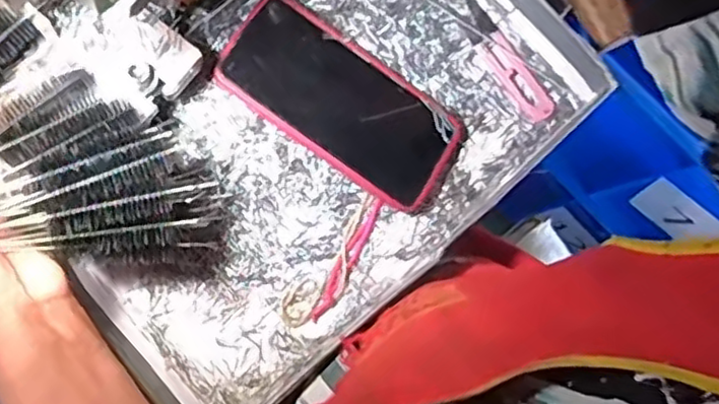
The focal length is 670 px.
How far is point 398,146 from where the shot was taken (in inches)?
17.81

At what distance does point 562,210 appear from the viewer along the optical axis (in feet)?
3.545

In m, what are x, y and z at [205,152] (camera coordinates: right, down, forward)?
(-0.099, -0.032, 0.416)

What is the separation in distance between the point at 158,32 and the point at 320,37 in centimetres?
11.5

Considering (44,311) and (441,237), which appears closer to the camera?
(44,311)

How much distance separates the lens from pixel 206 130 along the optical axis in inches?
16.42

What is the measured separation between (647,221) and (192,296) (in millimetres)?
705

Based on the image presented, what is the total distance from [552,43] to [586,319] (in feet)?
0.827

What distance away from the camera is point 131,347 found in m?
0.387

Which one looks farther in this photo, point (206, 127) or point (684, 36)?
point (206, 127)

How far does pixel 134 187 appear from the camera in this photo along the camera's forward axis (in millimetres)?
317

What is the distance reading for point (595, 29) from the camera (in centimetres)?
49.6

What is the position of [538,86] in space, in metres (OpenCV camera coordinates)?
(0.123, -0.082, 0.496)

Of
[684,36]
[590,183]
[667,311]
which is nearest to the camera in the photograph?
[667,311]

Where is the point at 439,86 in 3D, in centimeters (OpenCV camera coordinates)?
(5.3, -8.1, 47.7)

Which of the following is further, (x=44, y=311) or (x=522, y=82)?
(x=522, y=82)

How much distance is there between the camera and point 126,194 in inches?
12.45

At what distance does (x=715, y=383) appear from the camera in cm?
23.4

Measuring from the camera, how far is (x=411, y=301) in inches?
17.00

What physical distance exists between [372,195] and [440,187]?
4.8cm

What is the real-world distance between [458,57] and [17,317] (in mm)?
338

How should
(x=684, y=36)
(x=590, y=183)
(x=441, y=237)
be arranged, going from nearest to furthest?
(x=684, y=36), (x=441, y=237), (x=590, y=183)

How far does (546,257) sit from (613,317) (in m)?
0.405
